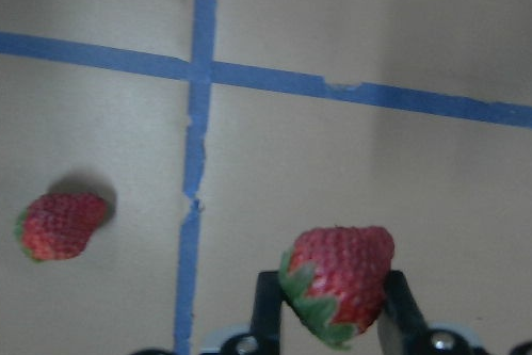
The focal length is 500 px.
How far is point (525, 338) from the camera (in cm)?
25.4
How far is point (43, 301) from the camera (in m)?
0.263
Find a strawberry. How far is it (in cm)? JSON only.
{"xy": [335, 269], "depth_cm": 13.9}
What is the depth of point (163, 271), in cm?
25.3
